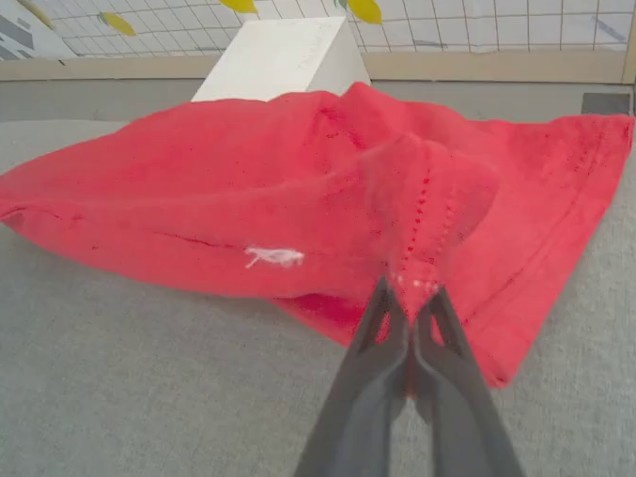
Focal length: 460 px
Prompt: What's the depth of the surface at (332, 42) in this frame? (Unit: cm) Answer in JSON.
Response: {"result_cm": 81}

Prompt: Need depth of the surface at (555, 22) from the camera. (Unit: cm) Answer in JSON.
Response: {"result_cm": 67}

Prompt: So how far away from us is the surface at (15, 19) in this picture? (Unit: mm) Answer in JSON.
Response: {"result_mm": 1251}

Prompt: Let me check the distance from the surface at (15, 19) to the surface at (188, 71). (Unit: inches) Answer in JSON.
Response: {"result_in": 19}

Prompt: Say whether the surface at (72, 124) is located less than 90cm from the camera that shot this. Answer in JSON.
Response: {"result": true}

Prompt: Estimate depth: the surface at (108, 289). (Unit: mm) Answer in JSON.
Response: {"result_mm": 328}

